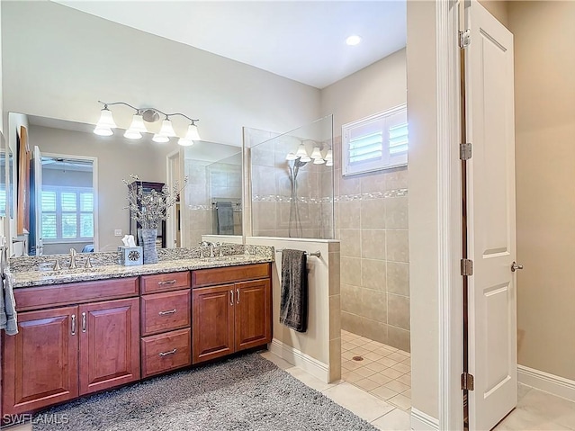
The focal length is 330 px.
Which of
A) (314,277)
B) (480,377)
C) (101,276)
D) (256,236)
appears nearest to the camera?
(480,377)

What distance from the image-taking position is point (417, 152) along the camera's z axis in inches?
71.9

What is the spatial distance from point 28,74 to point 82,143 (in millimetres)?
574

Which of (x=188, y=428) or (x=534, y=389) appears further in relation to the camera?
(x=534, y=389)

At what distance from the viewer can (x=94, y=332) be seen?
211 centimetres

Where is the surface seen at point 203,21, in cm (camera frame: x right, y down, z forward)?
(-70, -163, 274)

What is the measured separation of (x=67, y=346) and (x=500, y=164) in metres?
2.85

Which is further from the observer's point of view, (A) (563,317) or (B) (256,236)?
(B) (256,236)

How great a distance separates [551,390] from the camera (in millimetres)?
2216

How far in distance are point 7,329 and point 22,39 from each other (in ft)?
6.76

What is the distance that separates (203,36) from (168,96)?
24.9 inches

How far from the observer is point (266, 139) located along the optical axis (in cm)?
360

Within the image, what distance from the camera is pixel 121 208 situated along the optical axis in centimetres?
274

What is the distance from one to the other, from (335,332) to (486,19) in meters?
2.20

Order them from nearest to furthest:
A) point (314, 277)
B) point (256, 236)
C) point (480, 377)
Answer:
point (480, 377), point (314, 277), point (256, 236)

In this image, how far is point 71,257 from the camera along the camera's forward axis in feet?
8.11

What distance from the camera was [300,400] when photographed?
211 cm

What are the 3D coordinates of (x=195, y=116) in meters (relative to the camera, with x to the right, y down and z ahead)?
(-0.89, -0.96, 3.17)

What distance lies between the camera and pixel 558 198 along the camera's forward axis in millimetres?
2204

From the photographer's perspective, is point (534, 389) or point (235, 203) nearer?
point (534, 389)

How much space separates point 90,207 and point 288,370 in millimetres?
2055

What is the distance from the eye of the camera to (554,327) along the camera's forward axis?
222 cm

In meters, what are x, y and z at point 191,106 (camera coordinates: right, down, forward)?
(-0.93, -1.05, 3.15)
